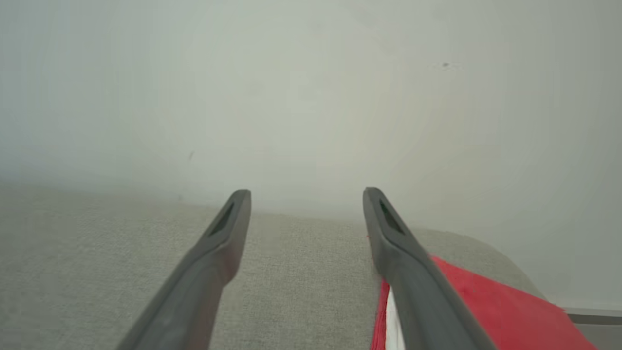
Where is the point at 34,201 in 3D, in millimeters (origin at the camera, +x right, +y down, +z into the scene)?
(-321, 31, 322)

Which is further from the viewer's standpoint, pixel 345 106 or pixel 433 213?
pixel 433 213

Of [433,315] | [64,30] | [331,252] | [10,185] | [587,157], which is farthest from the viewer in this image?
[587,157]

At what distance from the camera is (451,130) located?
17.21 inches

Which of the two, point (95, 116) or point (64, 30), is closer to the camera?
point (64, 30)

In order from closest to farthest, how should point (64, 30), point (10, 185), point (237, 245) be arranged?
point (237, 245) < point (10, 185) < point (64, 30)

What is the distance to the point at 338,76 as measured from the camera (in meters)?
0.413

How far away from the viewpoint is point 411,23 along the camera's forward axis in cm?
38.1

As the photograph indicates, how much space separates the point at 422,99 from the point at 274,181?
0.268 m

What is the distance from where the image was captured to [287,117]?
0.441 meters

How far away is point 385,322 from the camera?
0.730ft

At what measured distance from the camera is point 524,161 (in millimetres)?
451

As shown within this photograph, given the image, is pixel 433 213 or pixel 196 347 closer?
pixel 196 347

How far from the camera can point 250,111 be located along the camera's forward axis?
0.440 meters

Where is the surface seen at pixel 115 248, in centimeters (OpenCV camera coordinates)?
(-18.8, 7.0, 26.9)

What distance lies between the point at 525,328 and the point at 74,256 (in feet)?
1.294

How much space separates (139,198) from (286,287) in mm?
393

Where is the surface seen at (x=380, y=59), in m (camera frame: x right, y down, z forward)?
(0.097, -0.162, 0.401)

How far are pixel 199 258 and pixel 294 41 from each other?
14.92 inches

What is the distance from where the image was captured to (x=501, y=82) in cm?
40.4

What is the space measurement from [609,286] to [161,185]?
3.061 ft

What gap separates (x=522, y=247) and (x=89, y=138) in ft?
2.627

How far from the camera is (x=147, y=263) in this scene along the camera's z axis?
0.256 meters
